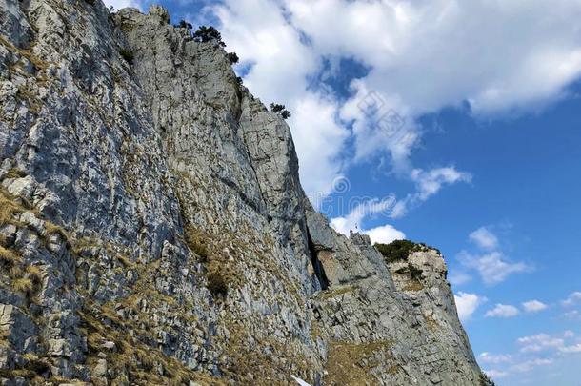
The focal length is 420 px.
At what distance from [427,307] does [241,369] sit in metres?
48.3

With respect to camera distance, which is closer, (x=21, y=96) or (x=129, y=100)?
(x=21, y=96)

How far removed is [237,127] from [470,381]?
163 ft

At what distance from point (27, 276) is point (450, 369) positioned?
56.7 meters

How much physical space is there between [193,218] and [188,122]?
15.5 meters

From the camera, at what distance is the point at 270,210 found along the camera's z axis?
5609 cm

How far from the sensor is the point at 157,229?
106ft

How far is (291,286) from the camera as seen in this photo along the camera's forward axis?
4694 centimetres

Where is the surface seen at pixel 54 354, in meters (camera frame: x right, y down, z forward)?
(-8.88, 6.06, 15.87)

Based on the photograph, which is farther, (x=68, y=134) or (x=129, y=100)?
(x=129, y=100)

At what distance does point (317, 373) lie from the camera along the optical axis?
38.3 metres

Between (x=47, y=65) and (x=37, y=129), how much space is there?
8.07 m

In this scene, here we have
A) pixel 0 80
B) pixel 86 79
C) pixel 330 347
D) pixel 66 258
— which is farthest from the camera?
pixel 330 347

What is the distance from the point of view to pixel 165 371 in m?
21.3

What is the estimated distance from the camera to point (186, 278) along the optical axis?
32.2 meters

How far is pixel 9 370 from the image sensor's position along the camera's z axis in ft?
44.1

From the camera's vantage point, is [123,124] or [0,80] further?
[123,124]

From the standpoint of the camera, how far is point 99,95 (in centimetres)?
3659

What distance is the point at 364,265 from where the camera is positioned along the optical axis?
66188 mm

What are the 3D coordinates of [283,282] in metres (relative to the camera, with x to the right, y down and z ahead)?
(-0.77, 9.66, 45.47)

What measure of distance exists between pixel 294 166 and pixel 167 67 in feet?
77.3

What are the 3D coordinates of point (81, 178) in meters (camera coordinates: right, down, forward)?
(-13.93, -0.95, 28.08)

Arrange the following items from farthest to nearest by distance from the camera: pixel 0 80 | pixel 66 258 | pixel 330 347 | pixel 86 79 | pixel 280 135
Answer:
pixel 280 135
pixel 330 347
pixel 86 79
pixel 0 80
pixel 66 258
